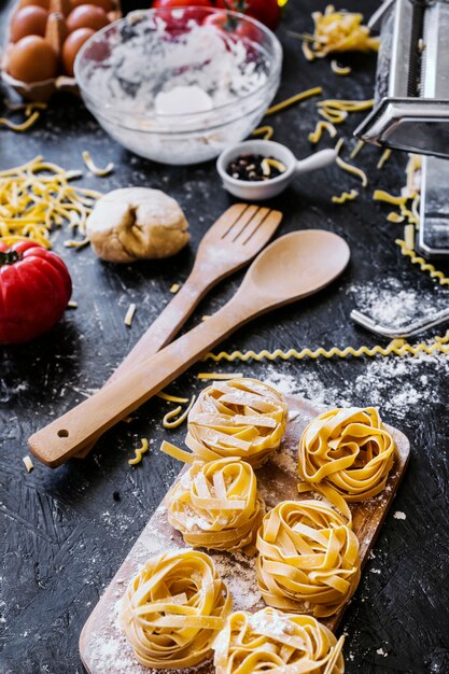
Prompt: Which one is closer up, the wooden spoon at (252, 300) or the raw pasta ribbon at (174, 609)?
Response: raw pasta ribbon

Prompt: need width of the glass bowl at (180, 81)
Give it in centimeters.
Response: 18.2

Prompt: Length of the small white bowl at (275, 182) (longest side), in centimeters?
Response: 9.8

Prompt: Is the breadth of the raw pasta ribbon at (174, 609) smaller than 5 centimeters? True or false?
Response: False

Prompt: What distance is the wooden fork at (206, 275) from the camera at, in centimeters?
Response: 96.7

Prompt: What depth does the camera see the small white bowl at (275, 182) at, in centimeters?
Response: 101.4

